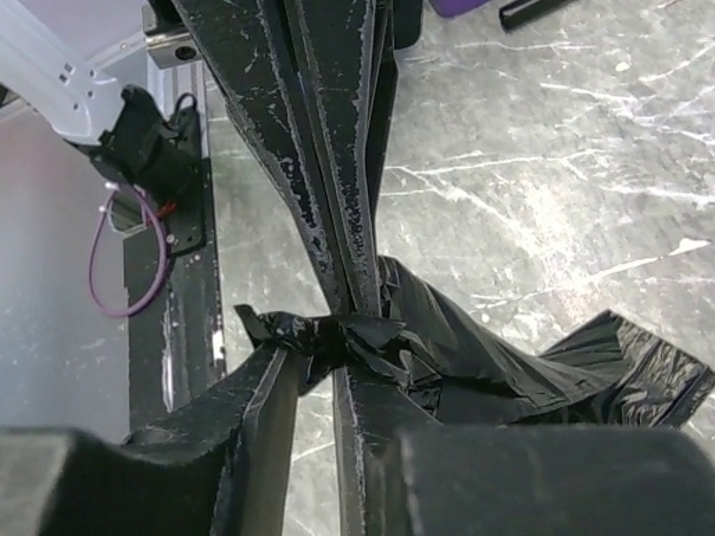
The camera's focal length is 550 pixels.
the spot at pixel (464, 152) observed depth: 52.4 cm
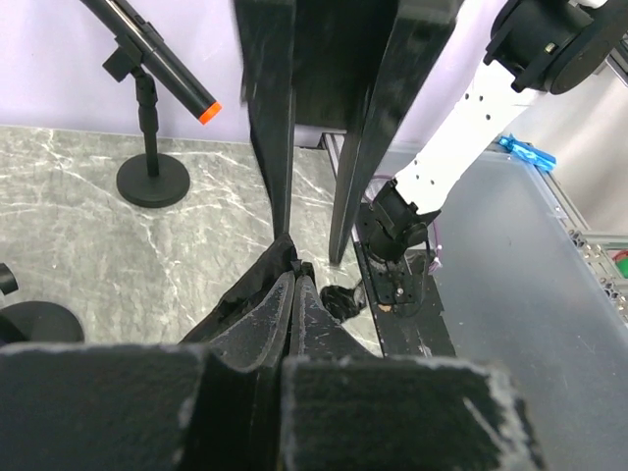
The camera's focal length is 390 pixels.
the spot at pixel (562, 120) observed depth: 96.1 cm
